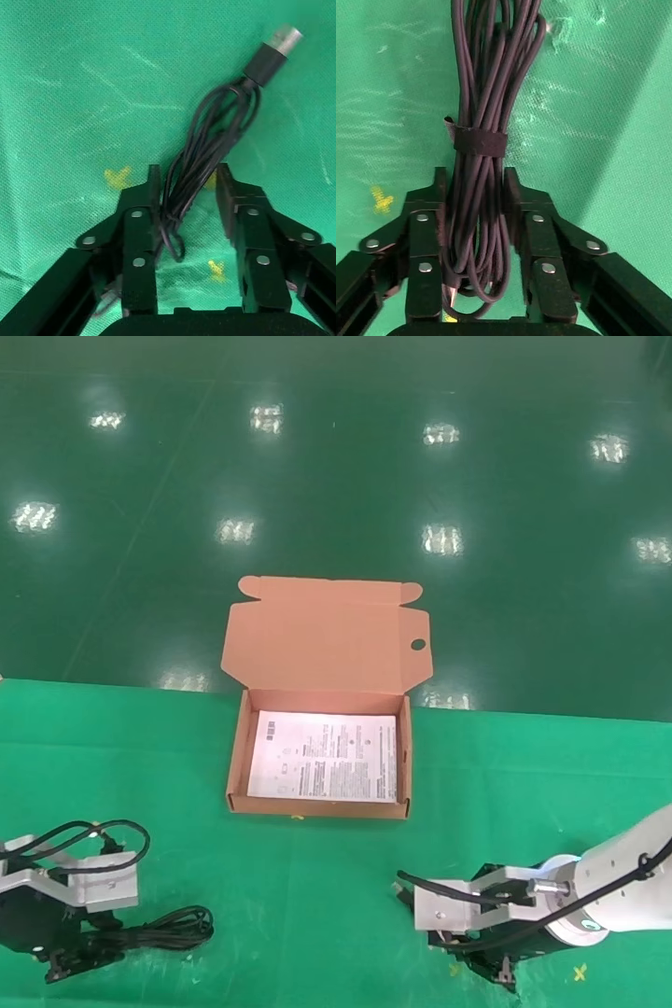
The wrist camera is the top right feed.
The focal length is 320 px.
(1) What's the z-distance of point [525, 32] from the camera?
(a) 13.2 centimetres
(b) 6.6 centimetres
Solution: a
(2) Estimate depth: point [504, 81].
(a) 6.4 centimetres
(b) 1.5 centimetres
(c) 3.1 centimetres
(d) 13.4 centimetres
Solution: d
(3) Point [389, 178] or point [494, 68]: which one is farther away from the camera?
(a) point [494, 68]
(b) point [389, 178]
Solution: b
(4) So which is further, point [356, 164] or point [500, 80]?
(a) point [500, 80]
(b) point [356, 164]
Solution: b
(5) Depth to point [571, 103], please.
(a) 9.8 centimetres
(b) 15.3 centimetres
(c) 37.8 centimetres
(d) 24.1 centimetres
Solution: b
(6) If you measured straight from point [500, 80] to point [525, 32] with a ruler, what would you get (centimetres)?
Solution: 2.2 centimetres
